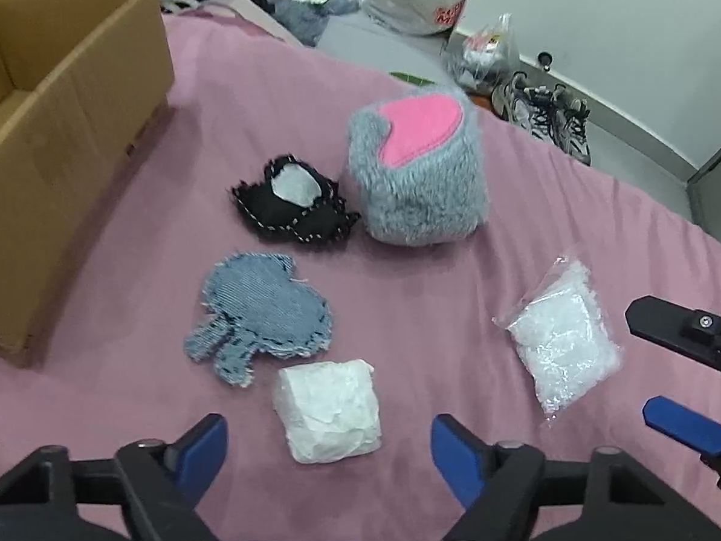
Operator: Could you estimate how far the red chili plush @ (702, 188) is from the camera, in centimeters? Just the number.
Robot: No red chili plush visible.
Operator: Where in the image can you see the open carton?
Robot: (14, 153)
